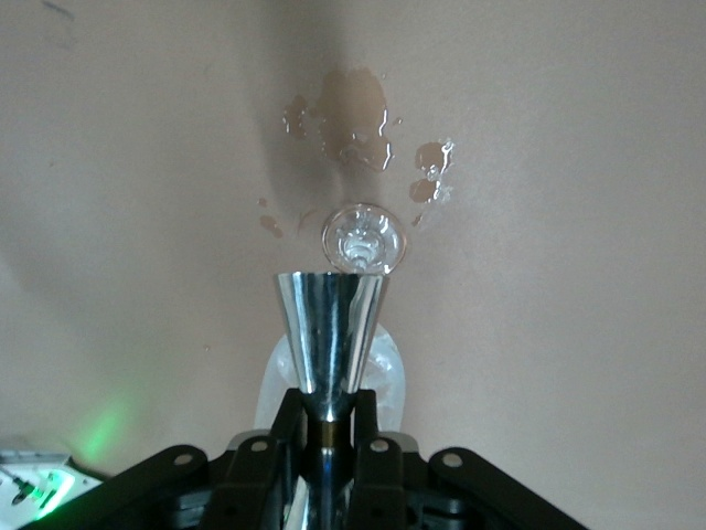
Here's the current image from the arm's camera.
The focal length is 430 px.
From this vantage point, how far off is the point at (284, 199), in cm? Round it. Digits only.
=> 33
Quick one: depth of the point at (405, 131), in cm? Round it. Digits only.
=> 29
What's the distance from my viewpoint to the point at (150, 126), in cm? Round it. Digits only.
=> 31
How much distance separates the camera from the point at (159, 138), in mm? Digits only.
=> 315
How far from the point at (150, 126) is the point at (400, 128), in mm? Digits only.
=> 182
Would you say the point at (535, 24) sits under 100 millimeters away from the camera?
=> No
